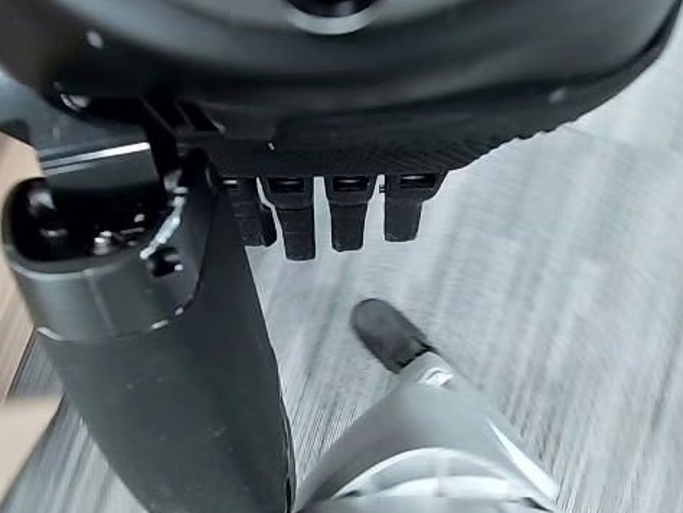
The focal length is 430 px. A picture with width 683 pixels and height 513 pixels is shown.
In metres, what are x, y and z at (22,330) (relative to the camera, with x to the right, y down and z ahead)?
(-0.448, 0.103, 0.569)

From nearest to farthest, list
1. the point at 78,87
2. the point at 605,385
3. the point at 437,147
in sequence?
1. the point at 78,87
2. the point at 437,147
3. the point at 605,385

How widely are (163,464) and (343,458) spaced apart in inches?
5.21

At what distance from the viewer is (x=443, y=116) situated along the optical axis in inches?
2.34

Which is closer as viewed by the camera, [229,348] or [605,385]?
[229,348]

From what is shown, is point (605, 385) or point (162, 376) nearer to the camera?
point (162, 376)

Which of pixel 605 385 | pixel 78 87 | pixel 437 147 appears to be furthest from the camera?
pixel 605 385

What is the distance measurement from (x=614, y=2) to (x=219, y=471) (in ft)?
0.30

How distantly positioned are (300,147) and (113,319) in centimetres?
3.8

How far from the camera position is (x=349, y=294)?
590 mm

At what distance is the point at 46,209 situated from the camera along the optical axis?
2.21 inches

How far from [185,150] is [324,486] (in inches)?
6.00

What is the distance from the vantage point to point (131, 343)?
0.191 ft

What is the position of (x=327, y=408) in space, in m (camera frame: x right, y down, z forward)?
(-0.019, 0.201, 0.564)

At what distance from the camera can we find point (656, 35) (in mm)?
59

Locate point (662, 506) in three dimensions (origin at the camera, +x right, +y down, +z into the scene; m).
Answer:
(0.368, 0.289, 0.521)

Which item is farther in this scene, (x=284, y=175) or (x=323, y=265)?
(x=323, y=265)

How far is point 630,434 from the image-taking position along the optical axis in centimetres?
53.8

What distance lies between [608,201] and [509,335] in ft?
0.68

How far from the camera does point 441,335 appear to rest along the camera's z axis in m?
0.57

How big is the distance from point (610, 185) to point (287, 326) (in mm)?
447

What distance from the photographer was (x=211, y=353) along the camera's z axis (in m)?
0.07

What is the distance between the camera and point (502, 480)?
0.631ft
